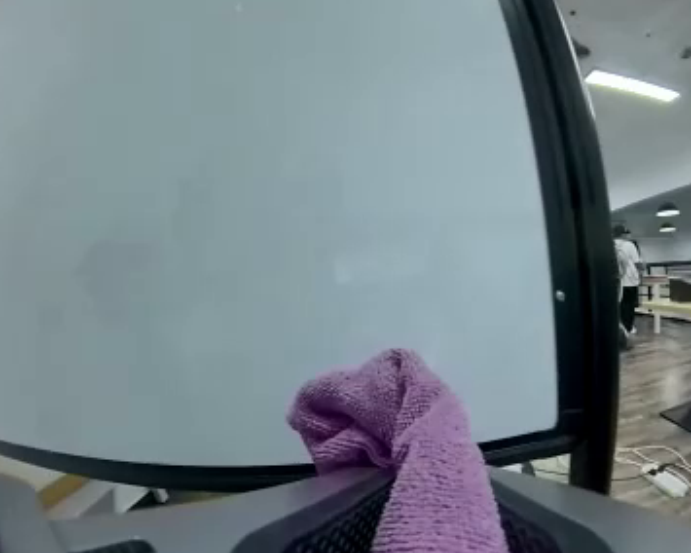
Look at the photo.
**Give me the depth of point 651,238. In mm, please. Just the number.**
3103

**Point 289,281 is it farther from camera than point 637,497?**
No

**camera distance: point 629,78 less than point 275,324?**
No

**Could you work out the distance between point 582,322 and point 651,238, in mm? Just the number.**
5571

**How far from the camera would you say point 421,232 is, in mm? Just the number.**
155

**Distance, point 289,281 to point 421,232, in mm? Just the number.**
77

